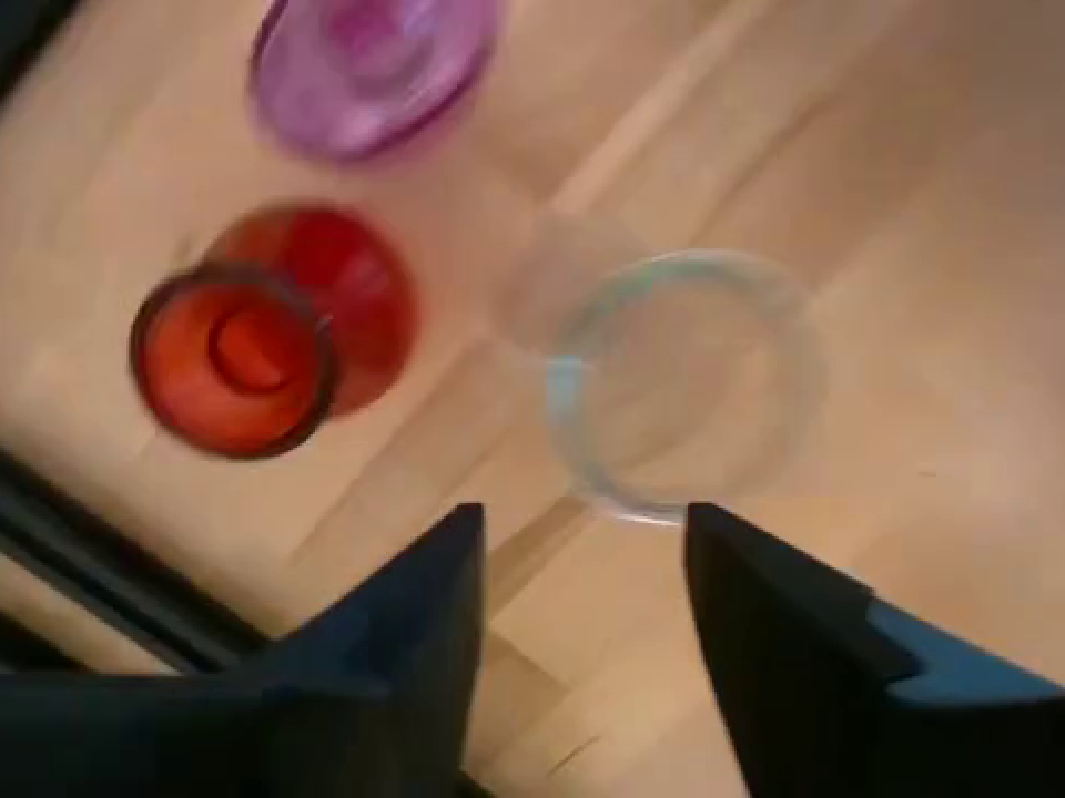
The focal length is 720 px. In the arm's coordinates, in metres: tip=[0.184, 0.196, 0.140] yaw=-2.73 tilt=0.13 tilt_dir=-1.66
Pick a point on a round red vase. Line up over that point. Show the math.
Round red vase: at (276, 331)
Where the gripper would land: (519, 365)
Error right in the image ≈ -0.058 m
Error up in the image ≈ 0.024 m
Image right, in the arm's axes = (cos(yaw), sin(yaw)) = (cos(-2.73), sin(-2.73)) = (-0.916, -0.400)
Image up, in the arm's axes = (-sin(yaw), cos(yaw)) = (0.400, -0.916)
Move = error right × image right + error up × image up = -0.058 × (-0.916, -0.400) + 0.024 × (0.400, -0.916) = (0.063, 0.001) m
Target = tip + move = (0.184, 0.196) + (0.063, 0.001) = (0.247, 0.197) m
Distance to move = √(0.063² + 0.001²) = 0.063 m
Lined up before the move (within 0.02 m)? 0.063 ≥ 0.02, so no
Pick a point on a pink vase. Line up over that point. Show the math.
Pink vase: at (369, 65)
Where the gripper would land: (519, 365)
Error right in the image ≈ -0.038 m
Error up in the image ≈ 0.081 m
Image right, in the arm's axes = (cos(yaw), sin(yaw)) = (cos(-2.73), sin(-2.73)) = (-0.916, -0.400)
Image up, in the arm's axes = (-sin(yaw), cos(yaw)) = (0.400, -0.916)
Move = error right × image right + error up × image up = -0.038 × (-0.916, -0.400) + 0.081 × (0.400, -0.916) = (0.067, -0.059) m
Target = tip + move = (0.184, 0.196) + (0.067, -0.059) = (0.251, 0.137) m
Distance to move = √(0.067² + (-0.059)²) = 0.089 m
Lined up before the move (within 0.02 m)? 0.089 ≥ 0.02, so no
